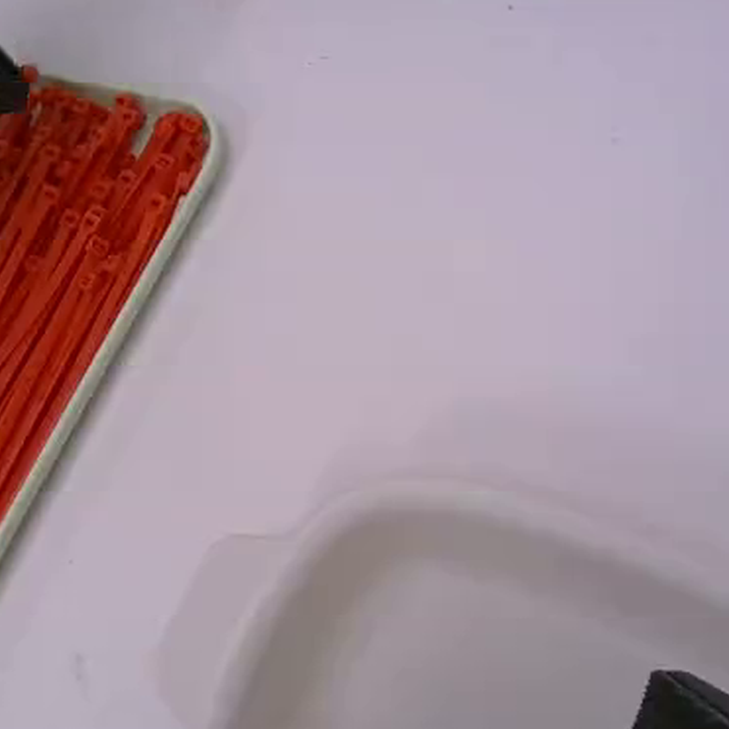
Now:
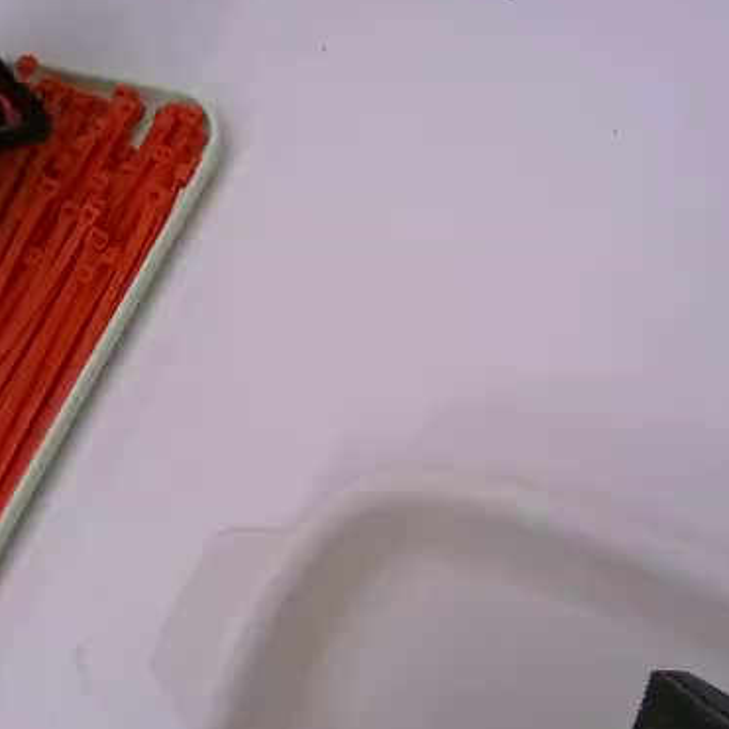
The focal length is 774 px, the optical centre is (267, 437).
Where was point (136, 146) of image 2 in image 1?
[136, 154]
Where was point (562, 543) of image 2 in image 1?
[561, 549]
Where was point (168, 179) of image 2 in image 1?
[168, 187]
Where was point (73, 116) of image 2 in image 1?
[73, 124]
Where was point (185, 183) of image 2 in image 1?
[186, 191]
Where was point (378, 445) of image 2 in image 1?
[377, 451]
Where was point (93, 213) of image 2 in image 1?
[94, 220]
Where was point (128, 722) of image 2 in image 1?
[128, 727]
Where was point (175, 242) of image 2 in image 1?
[176, 249]
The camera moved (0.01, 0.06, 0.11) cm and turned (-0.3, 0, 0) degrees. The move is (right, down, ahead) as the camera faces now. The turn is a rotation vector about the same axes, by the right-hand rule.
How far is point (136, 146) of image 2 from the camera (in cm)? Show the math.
In image 1: (136, 154)
Lens distortion: small
Corrected for the turn = (136, 154) rotated by (0.3, 0, 0) degrees = (136, 149)
Shift in y = 149 − 146 = 3 px, too small to triangulate
Estimated depth ≈ 36.3 cm
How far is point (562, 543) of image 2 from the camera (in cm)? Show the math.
In image 1: (561, 549)
Lens distortion: small
Corrected for the turn = (561, 549) rotated by (0.3, 0, 0) degrees = (561, 545)
Shift in y = 545 − 543 = 2 px, too small to triangulate
Estimated depth ≈ 22.9 cm
